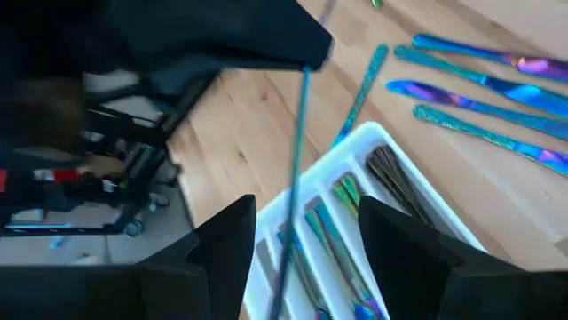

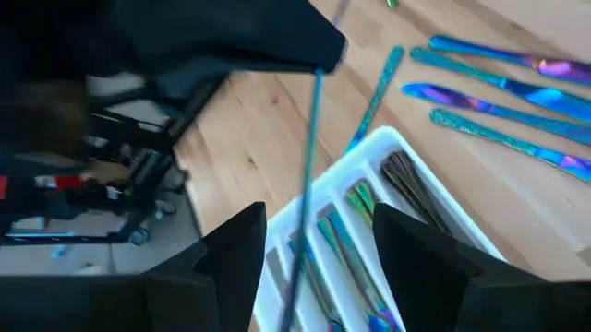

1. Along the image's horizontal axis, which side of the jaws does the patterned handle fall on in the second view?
right
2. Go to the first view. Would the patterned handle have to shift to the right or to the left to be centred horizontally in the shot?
left
